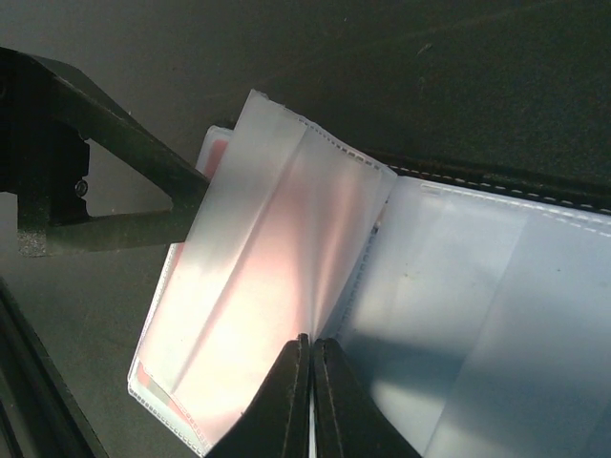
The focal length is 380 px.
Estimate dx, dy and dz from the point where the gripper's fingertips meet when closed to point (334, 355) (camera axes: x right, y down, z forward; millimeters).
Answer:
(4, -7, -17)

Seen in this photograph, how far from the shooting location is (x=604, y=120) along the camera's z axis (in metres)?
0.075

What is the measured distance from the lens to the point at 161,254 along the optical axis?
154mm

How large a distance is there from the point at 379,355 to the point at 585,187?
0.185ft

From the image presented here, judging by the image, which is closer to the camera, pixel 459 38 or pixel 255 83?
pixel 459 38

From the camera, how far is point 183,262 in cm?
11.3

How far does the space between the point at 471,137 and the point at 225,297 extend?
7.6 cm

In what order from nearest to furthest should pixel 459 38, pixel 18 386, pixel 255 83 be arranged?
pixel 459 38 < pixel 255 83 < pixel 18 386

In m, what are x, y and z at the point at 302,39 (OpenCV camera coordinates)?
(0.000, -0.065, 0.126)

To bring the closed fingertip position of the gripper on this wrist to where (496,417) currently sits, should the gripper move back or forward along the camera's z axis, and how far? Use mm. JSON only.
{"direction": "back", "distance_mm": 20}

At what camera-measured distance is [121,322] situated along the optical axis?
16.5 cm

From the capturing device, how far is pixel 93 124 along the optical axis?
0.361ft

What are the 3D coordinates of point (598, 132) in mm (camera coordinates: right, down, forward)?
(60, -20, 75)

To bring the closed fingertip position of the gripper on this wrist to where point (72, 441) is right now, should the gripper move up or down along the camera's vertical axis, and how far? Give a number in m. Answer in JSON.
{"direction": "down", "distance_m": 0.068}

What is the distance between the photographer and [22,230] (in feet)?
0.411

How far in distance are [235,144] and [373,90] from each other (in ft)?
0.140

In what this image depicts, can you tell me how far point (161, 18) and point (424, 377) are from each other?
0.637ft

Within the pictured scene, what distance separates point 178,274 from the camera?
113mm

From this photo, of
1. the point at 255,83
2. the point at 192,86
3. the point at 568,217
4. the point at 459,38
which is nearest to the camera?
the point at 568,217

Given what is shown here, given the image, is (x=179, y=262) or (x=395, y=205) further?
(x=179, y=262)

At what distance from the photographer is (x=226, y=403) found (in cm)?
10.6

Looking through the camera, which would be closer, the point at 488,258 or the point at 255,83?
the point at 488,258

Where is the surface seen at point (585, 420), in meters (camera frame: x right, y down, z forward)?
(0.053, 0.036, 0.069)

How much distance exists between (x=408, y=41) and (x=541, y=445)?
0.101m

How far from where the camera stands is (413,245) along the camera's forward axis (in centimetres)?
8.5

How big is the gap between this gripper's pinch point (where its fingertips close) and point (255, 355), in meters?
0.017
